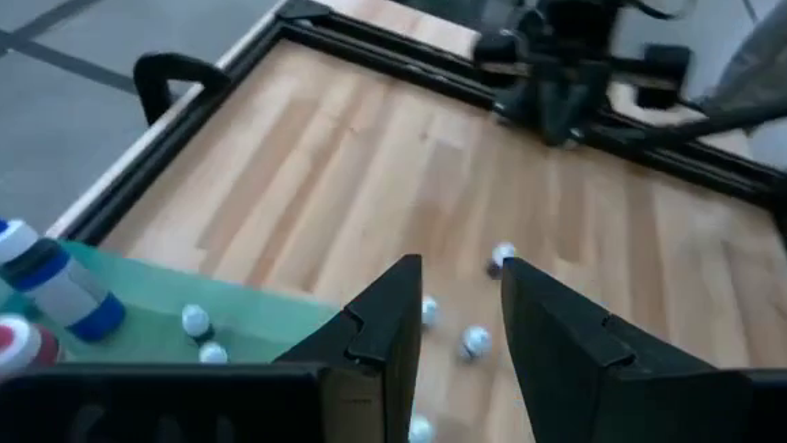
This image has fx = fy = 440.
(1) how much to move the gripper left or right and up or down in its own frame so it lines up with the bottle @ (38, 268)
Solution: left 10.4 inches; down 3.2 inches
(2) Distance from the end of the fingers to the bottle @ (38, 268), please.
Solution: approximately 12.4 inches
